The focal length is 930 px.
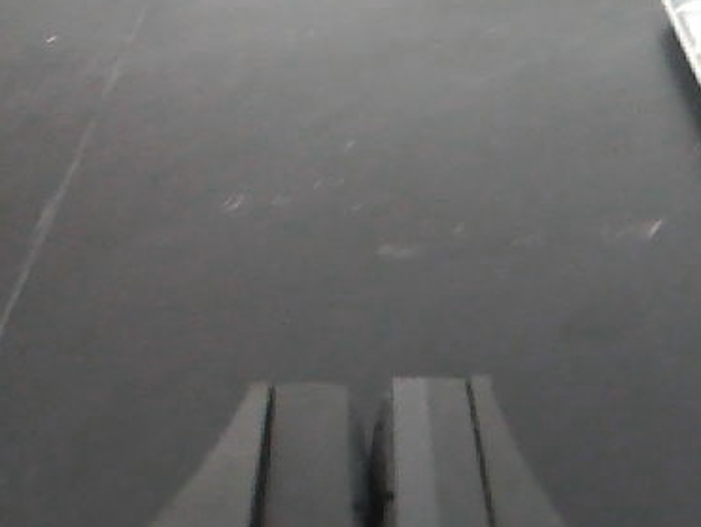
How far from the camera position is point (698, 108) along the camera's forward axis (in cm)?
39.0

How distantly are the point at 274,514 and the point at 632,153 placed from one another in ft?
1.03

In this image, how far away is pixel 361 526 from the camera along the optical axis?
0.09m

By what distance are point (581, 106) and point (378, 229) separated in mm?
115

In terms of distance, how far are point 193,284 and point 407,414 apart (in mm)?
258

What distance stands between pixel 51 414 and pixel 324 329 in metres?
0.09

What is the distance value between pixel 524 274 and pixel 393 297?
47 mm

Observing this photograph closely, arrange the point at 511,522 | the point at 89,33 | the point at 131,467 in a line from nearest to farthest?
1. the point at 511,522
2. the point at 131,467
3. the point at 89,33

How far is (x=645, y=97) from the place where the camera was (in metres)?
0.40

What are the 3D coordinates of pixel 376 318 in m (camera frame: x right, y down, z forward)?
(0.009, 0.019, 0.322)

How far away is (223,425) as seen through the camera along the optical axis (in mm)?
295

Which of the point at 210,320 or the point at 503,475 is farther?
the point at 210,320

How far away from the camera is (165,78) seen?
49.2 centimetres

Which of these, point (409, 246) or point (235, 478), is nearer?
point (235, 478)

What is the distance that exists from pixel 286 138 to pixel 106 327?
0.422 ft

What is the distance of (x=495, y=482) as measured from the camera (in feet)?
0.31

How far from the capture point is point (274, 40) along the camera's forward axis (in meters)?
0.51

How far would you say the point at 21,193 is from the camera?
0.42 metres

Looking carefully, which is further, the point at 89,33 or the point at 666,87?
the point at 89,33

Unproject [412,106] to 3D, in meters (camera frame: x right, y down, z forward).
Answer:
(0.029, -0.073, 0.430)

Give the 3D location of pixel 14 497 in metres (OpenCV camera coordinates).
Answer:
(-0.100, 0.070, 0.287)

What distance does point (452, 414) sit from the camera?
105mm

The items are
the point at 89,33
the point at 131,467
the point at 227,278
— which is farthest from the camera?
the point at 89,33
